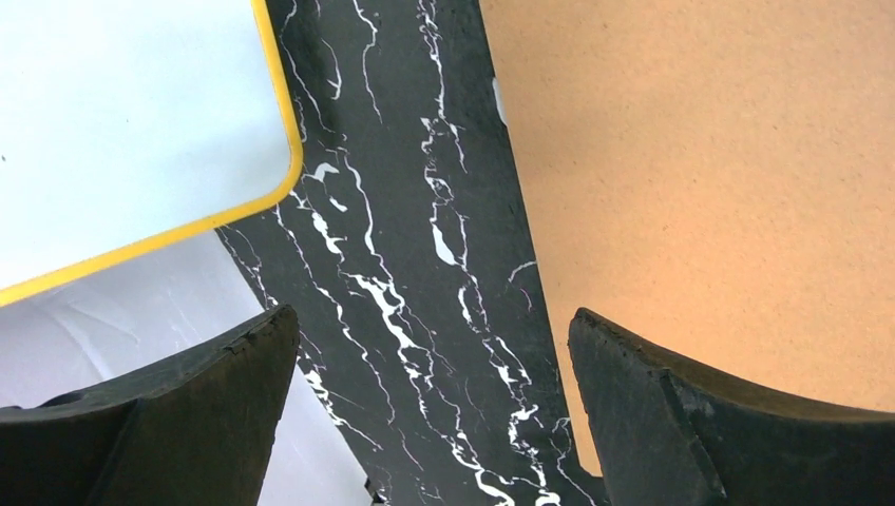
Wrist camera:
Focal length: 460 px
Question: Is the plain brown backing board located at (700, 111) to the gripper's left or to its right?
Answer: For the plain brown backing board located at (700, 111), it's right.

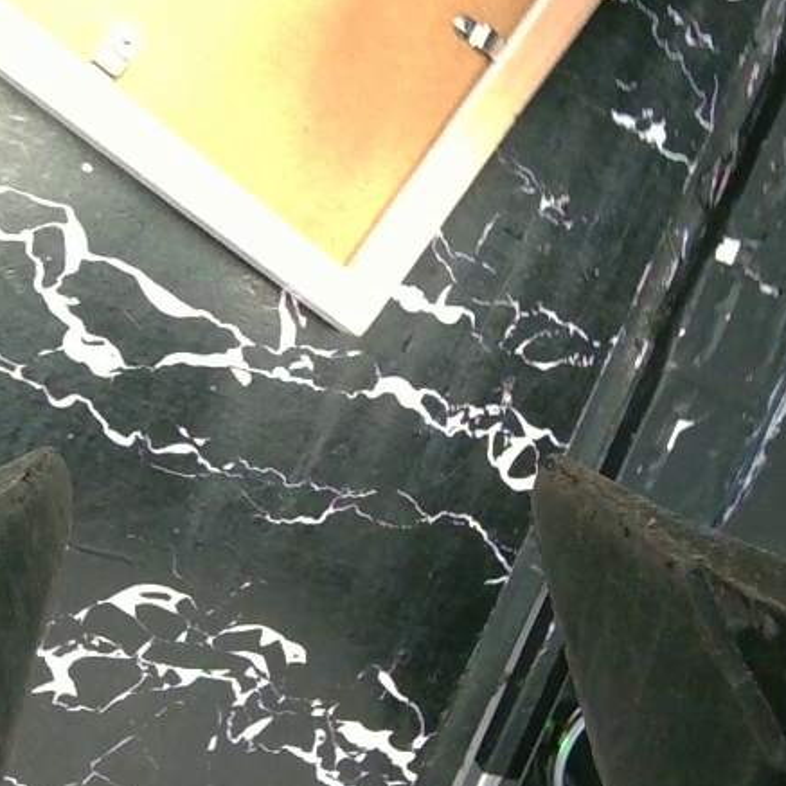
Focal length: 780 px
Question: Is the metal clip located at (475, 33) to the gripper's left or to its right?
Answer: For the metal clip located at (475, 33), it's right.

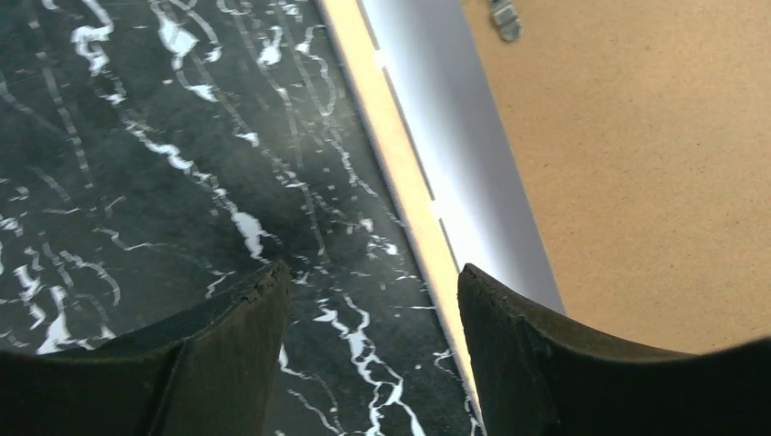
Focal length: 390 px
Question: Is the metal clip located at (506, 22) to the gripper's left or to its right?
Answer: For the metal clip located at (506, 22), it's right.

